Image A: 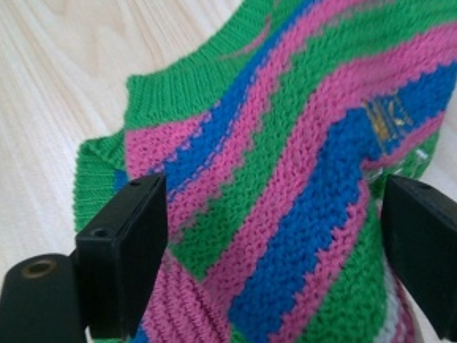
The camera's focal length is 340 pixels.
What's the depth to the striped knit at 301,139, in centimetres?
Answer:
9.0cm
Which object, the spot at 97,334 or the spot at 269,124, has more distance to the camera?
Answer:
The spot at 269,124
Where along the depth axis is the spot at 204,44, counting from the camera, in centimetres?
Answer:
16.1cm
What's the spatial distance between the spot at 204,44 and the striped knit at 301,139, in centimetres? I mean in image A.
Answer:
9.2cm
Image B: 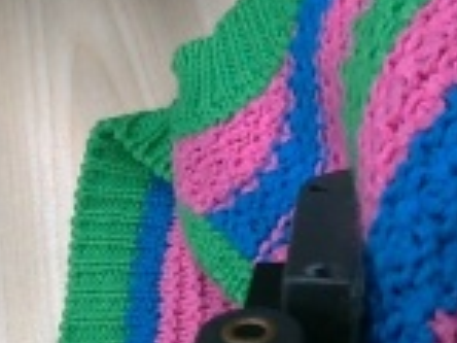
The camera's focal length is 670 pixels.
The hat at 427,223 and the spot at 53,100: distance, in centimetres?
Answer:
15.0cm
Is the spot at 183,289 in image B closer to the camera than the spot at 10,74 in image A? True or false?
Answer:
True
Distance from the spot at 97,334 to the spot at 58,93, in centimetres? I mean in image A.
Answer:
13.3cm
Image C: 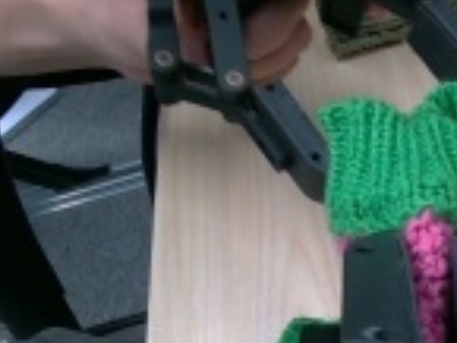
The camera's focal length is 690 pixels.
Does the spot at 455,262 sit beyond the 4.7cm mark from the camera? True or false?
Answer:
True
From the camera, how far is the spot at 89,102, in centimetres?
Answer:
174.5cm
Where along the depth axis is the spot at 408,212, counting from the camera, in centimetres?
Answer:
11.3cm
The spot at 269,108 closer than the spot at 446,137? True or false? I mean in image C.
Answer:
False
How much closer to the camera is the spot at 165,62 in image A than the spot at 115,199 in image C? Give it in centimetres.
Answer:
130.0cm
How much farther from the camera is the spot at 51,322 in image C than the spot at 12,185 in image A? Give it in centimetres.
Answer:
46.0cm
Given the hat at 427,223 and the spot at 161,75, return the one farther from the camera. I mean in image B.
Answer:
The spot at 161,75
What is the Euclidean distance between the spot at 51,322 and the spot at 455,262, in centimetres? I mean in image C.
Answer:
56.8cm
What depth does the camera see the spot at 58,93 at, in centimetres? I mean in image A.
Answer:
16.8cm
